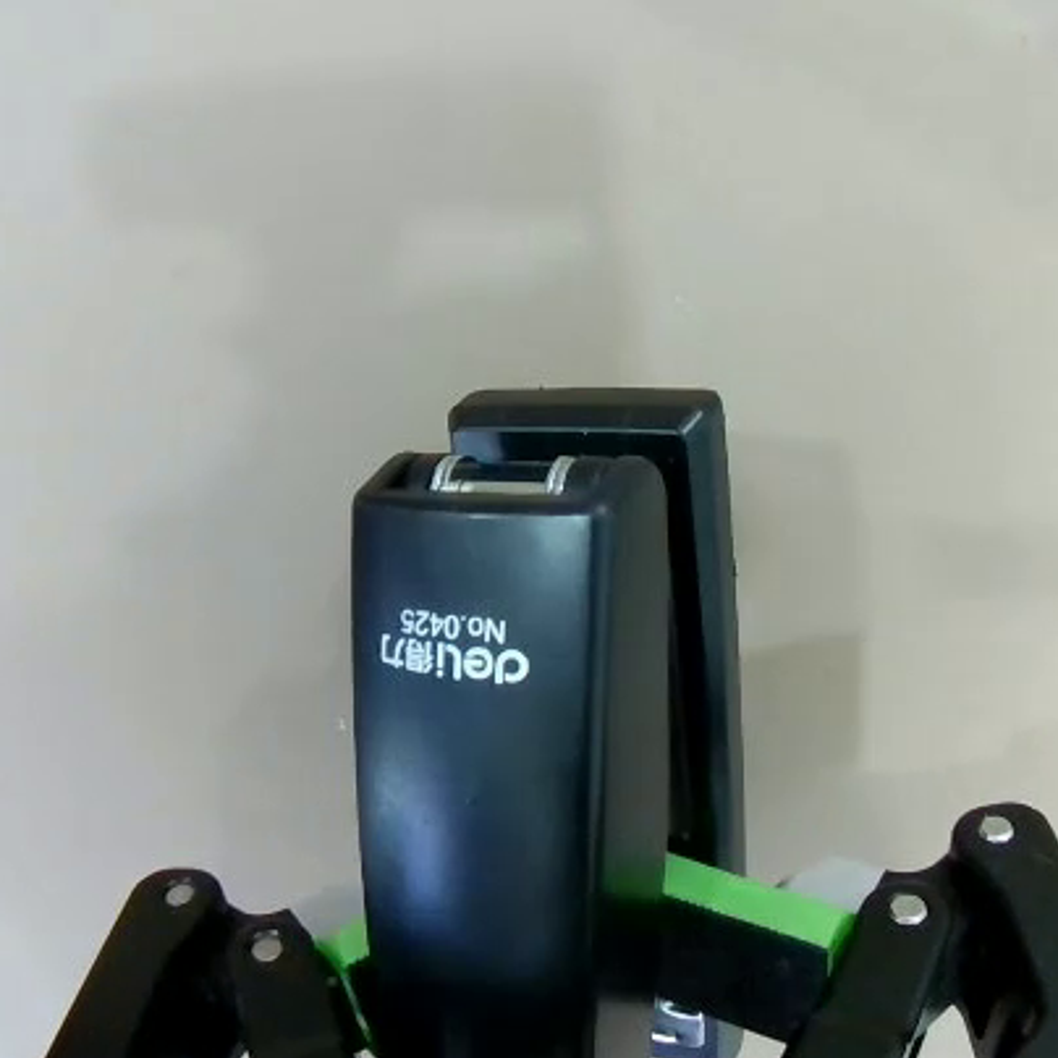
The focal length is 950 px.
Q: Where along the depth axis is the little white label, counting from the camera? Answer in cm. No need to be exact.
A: 9 centimetres.
